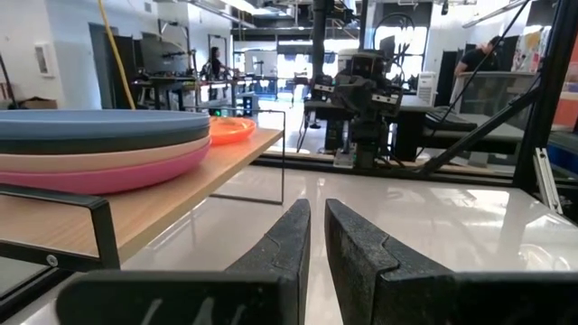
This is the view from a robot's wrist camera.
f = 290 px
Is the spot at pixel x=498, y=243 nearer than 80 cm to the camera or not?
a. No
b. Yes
b

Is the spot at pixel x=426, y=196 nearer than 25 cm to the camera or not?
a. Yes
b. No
b

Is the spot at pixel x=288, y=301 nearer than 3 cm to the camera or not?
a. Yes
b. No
b

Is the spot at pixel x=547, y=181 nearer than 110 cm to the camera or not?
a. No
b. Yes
b

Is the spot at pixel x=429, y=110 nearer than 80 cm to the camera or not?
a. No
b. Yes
a

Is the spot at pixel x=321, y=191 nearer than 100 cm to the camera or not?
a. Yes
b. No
a

